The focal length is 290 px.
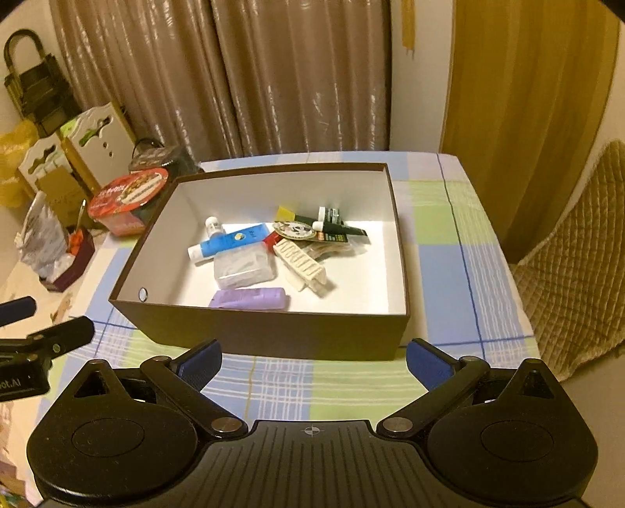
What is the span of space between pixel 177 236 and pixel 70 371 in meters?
0.315

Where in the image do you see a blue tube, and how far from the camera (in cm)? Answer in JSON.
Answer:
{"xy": [224, 244], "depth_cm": 46.1}

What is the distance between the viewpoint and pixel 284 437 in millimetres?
53

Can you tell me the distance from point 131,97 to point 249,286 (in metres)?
1.600

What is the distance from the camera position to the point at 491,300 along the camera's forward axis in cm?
36.7

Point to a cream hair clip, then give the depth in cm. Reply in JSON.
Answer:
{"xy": [300, 263], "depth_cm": 38.7}

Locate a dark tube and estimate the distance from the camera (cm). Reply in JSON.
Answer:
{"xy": [332, 229], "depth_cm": 43.4}

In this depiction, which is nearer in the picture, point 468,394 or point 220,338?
point 468,394

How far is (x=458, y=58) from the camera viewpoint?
0.432 m

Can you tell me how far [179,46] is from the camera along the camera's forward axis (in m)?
1.023

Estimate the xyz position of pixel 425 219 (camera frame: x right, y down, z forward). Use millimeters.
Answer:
(195, -88, 474)

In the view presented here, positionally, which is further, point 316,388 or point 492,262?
point 492,262

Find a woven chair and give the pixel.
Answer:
(574, 266)

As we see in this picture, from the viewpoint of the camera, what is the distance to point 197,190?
0.454 metres

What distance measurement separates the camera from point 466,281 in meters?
0.392

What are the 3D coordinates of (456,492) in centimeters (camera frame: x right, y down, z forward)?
(2.5, 3.9, 3.5)

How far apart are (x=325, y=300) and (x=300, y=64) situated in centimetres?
129.6

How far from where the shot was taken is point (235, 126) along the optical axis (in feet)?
4.658

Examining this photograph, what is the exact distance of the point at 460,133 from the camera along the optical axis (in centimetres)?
57.4

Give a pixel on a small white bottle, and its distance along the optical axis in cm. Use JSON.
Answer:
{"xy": [214, 226], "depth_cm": 47.9}

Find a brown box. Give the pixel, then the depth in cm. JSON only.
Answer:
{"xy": [273, 332], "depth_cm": 29.4}

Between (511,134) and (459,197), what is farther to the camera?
(511,134)

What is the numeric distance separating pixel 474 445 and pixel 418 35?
95.0cm
